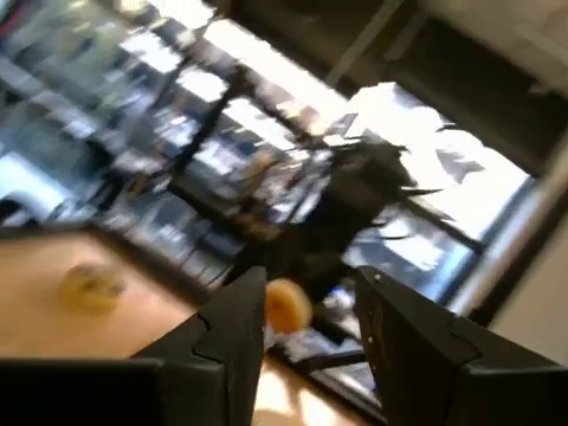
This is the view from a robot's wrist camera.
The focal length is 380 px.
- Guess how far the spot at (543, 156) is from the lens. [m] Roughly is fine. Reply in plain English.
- It's 2.9 metres away.
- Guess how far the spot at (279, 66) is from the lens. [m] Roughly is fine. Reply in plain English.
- It's 2.9 metres away.
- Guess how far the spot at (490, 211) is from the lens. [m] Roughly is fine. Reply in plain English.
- It's 3.0 metres away.
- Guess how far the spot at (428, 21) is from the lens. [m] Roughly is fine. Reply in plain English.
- It's 2.9 metres away.
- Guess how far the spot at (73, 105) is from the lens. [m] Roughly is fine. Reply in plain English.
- It's 3.0 metres away.
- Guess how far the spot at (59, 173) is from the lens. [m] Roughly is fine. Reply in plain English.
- It's 3.1 metres away.
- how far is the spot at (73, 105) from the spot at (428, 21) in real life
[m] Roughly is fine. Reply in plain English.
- Roughly 2.8 metres.
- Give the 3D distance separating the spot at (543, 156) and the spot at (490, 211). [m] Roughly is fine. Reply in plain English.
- About 0.5 metres, straight-line.
